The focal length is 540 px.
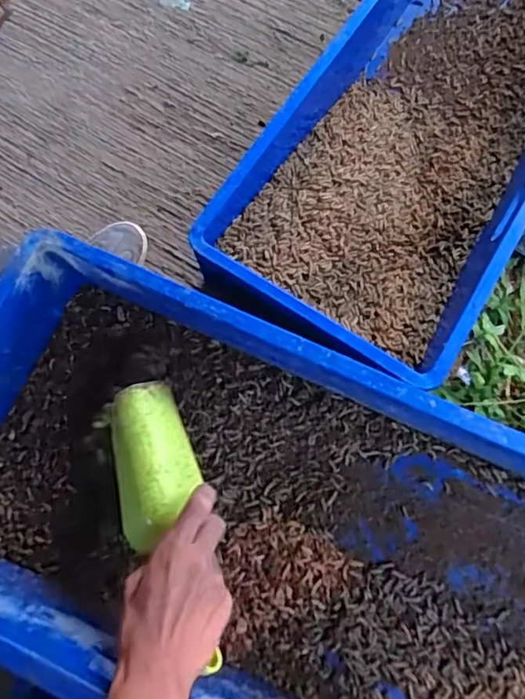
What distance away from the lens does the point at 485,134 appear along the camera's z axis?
837mm

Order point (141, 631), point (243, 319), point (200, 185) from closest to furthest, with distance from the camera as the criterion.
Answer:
point (141, 631) → point (243, 319) → point (200, 185)

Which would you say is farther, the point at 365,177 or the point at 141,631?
the point at 365,177

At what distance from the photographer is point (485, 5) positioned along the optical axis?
0.905 metres

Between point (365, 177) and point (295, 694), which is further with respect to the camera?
point (365, 177)

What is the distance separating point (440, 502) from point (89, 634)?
0.386 metres

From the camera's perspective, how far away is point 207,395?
642 millimetres

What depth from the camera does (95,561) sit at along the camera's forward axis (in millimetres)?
637

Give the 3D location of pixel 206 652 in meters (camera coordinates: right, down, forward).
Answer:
(-0.044, 0.221, 0.475)

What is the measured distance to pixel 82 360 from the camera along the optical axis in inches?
25.09

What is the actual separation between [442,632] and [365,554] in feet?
0.341

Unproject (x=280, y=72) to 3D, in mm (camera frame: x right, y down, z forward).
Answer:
(32, -506, 903)

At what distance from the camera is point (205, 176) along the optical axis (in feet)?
2.853

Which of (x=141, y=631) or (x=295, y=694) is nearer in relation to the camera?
(x=141, y=631)

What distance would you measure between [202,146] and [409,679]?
0.758m

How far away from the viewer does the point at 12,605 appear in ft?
1.770

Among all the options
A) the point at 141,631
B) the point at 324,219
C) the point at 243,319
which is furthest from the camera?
the point at 324,219

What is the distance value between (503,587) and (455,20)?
886mm

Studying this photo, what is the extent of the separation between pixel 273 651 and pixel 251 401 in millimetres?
251

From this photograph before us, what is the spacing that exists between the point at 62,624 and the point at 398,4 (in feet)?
3.430

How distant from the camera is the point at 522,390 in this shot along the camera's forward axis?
80.3cm

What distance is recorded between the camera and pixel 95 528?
63.4cm

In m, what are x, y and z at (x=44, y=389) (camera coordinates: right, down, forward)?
(-0.248, 0.037, 0.632)
